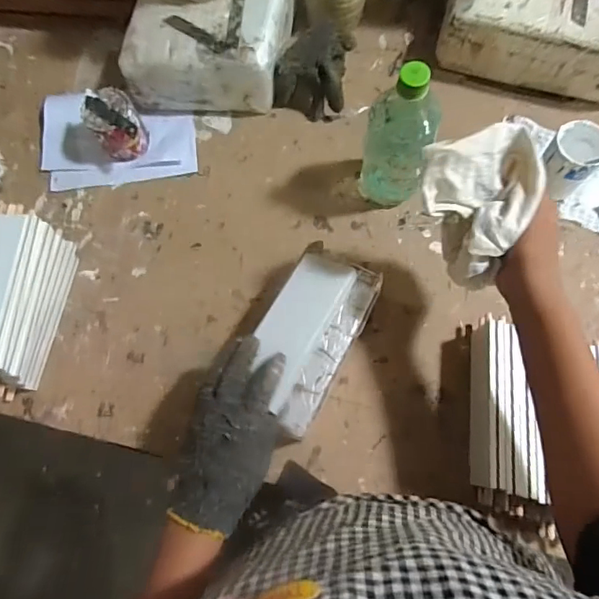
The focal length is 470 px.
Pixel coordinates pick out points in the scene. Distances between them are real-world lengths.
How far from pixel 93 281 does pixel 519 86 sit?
655 millimetres

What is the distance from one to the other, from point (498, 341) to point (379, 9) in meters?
0.568

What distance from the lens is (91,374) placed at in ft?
1.872

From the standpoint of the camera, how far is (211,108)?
0.665 meters

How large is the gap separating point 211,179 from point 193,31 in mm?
186

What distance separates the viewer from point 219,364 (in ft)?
1.543

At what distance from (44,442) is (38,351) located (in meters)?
0.912

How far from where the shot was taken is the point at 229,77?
2.046ft

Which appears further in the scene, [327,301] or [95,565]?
[95,565]

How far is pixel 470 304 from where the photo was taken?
60.0 centimetres

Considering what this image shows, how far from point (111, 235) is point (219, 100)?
0.238m

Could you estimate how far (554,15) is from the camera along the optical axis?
1.993 feet

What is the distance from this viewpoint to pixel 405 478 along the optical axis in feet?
1.753

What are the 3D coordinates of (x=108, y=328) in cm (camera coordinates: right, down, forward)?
(-24.0, 3.6, 59.3)

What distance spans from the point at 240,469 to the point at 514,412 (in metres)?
0.289

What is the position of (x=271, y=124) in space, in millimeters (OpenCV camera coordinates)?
(-40, -254, 685)

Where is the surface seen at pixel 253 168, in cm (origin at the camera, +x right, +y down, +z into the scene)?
(-6.4, -18.4, 65.9)

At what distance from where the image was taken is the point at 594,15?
60.7cm

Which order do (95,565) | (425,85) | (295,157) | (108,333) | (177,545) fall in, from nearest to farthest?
(177,545), (425,85), (108,333), (295,157), (95,565)

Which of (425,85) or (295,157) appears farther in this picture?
(295,157)

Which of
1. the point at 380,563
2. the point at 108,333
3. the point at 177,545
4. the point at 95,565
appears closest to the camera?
the point at 380,563

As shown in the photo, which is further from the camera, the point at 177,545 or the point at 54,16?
the point at 54,16

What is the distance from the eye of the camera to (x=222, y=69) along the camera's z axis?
612mm
